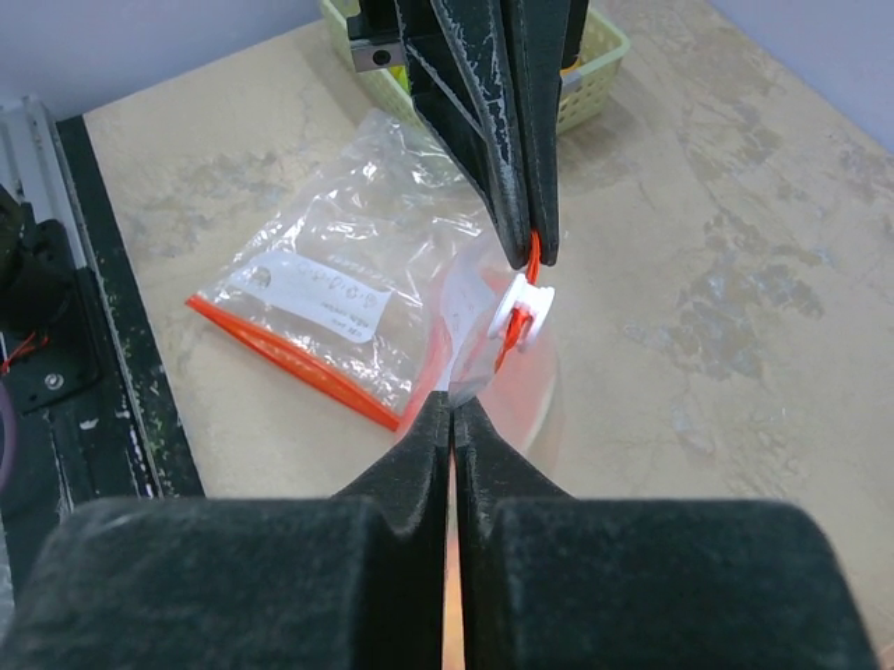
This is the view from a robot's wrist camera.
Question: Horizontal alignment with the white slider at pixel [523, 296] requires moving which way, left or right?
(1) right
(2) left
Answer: (1) right

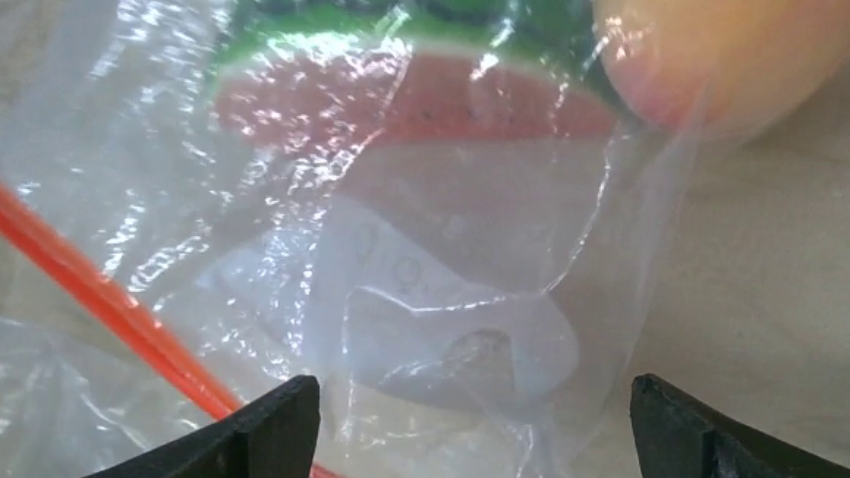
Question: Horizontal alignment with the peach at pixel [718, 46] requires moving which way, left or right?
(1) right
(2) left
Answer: (1) right

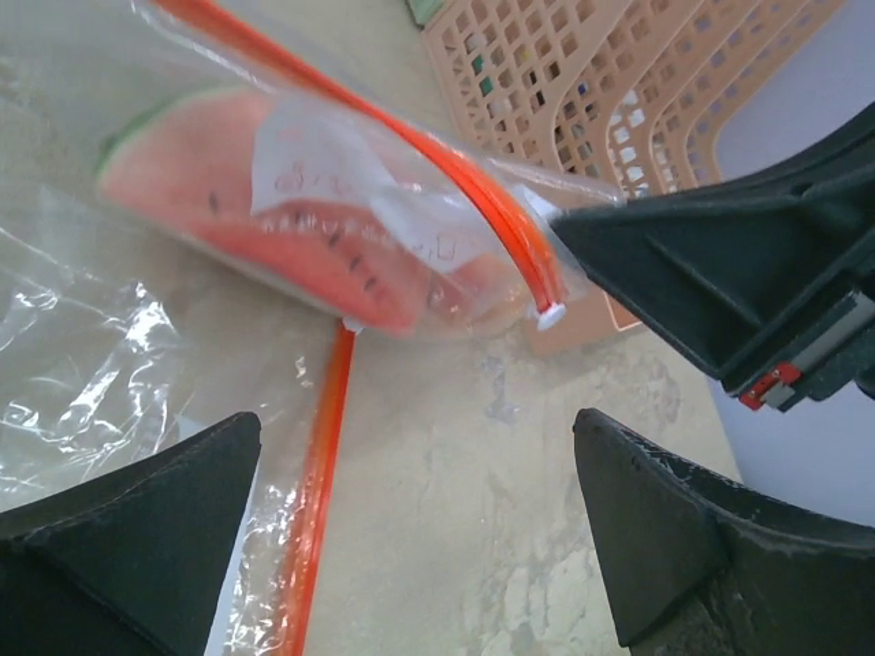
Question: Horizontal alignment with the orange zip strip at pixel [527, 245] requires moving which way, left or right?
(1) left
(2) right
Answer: (2) right

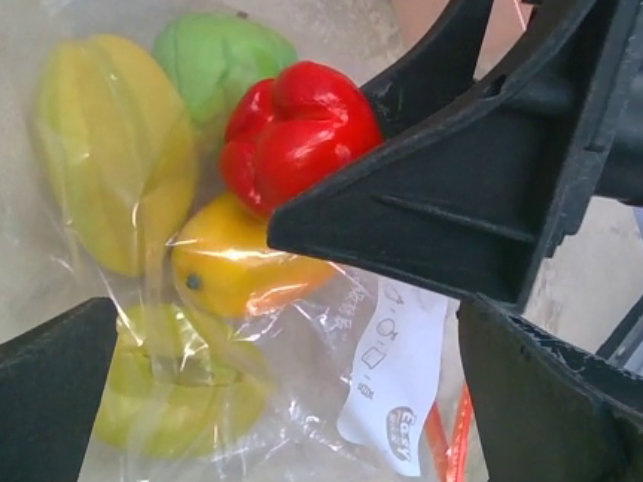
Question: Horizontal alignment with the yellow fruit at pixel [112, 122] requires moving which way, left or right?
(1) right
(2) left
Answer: (2) left

